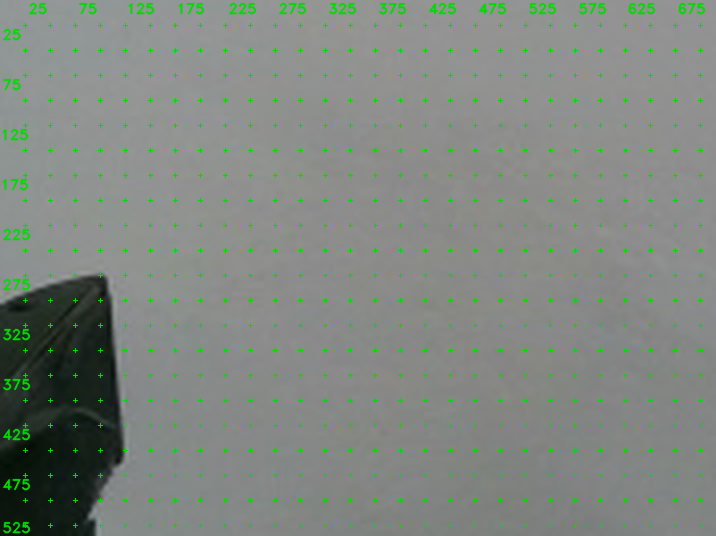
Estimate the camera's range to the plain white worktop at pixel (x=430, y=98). 211 mm
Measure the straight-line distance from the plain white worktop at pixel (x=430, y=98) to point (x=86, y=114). 82 mm
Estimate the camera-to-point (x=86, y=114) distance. 205 mm
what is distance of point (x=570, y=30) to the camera 225 mm
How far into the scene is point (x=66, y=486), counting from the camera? 86 mm
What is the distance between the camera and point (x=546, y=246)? 190 mm
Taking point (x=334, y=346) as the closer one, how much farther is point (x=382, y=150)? 27 mm
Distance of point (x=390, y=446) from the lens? 165 mm
